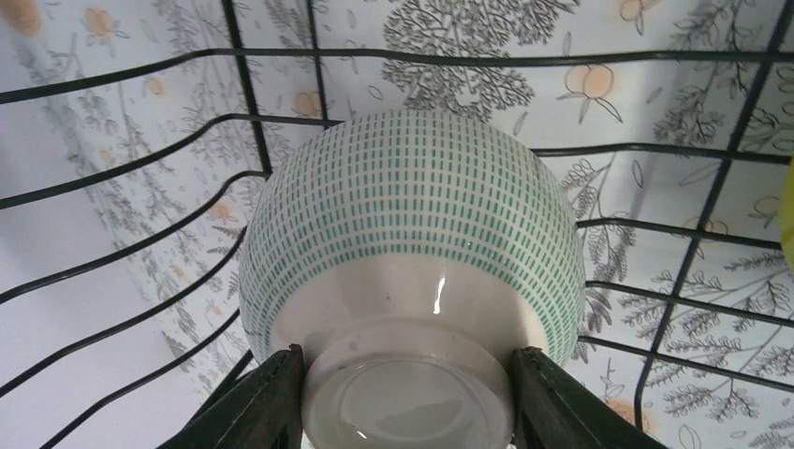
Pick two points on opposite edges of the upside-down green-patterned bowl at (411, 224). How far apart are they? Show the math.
True size ~ 9.5 cm
Edges: (239, 279), (584, 279)
Apparent size = 584 - 239 = 345 px
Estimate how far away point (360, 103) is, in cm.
17.5
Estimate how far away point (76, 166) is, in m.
0.293
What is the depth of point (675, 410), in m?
0.193
